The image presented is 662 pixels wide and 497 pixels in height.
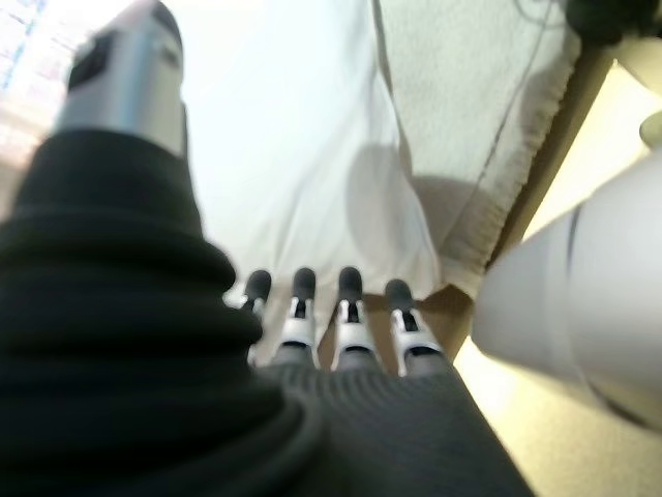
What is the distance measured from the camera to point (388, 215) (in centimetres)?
34.8

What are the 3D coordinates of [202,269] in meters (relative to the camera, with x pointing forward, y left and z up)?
(0.066, 0.022, -0.004)

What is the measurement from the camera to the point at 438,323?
456mm

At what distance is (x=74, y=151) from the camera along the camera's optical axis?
63mm

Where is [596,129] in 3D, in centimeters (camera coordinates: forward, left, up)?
(42.8, -41.7, 17.5)

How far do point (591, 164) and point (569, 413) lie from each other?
1.198ft

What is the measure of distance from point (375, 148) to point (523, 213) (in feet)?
0.909

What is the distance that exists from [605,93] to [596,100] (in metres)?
0.016

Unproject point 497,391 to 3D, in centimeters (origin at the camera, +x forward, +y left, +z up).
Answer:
(49.5, -31.4, -22.3)

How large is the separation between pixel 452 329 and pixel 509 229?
0.174 metres

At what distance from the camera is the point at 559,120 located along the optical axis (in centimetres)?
41.4

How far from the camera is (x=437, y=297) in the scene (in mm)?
426

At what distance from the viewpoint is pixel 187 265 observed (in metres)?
0.064

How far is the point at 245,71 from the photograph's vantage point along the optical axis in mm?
420

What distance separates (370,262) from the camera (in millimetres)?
354

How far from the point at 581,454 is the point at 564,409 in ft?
0.199

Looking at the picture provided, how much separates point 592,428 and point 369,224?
43.9 centimetres

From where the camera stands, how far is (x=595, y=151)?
0.440 metres
